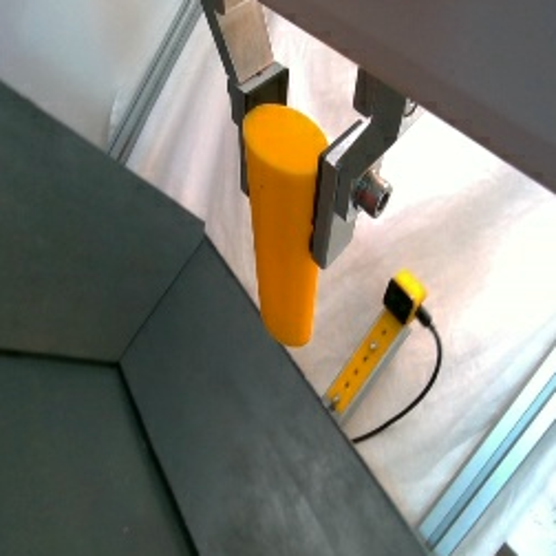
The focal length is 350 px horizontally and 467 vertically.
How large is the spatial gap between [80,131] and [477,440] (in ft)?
3.29

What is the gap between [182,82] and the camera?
2.877 feet

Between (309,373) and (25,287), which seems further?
(309,373)

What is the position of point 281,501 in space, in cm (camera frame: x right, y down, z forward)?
(0.4, 19.0, 38.8)

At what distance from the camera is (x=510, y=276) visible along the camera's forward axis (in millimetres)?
476

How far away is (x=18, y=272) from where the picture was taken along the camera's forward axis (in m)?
0.36

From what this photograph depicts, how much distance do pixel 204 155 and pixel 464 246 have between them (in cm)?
54.5

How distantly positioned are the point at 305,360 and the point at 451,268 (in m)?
0.25

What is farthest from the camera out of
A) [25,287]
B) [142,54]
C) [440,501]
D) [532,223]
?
[142,54]

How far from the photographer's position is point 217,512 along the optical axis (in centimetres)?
37.4

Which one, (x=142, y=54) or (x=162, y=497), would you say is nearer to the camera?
(x=162, y=497)

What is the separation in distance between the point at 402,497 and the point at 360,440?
0.263 feet

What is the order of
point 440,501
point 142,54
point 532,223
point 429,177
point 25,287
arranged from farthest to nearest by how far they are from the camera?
point 142,54
point 429,177
point 532,223
point 440,501
point 25,287

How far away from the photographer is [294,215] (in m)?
0.13

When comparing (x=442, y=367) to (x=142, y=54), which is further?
(x=142, y=54)

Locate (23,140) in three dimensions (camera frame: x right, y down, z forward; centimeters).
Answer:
(-27.8, -11.3, 36.9)

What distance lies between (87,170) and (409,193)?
471 millimetres

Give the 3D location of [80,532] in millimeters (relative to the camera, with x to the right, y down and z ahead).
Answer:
(-171, 165, 292)

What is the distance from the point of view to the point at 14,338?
35.4 cm

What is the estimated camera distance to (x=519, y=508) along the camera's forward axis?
0.41 meters

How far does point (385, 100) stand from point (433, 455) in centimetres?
47.5

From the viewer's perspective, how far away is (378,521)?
390mm

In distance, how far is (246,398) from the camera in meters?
0.45
